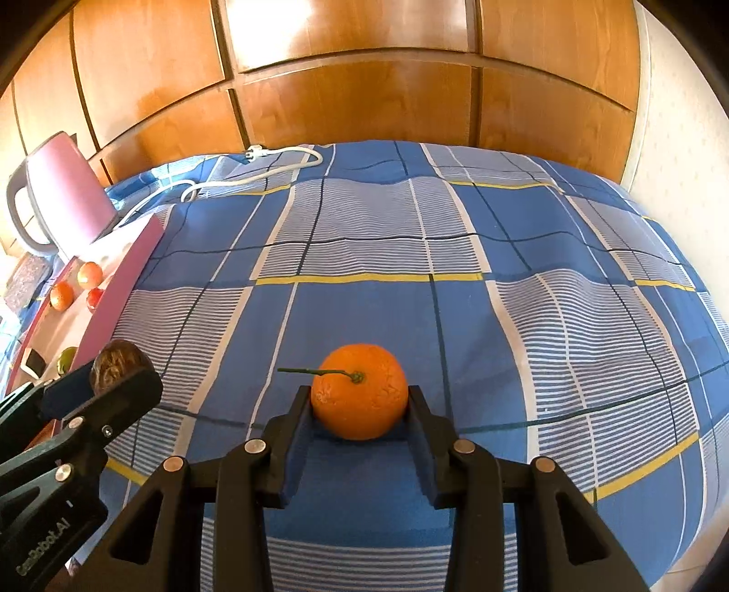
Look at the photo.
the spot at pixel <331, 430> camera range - 4 in
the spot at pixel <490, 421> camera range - 4 in
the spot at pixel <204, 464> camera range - 3 in
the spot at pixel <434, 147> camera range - 14 in
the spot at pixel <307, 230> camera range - 9 in
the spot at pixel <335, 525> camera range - 4 in
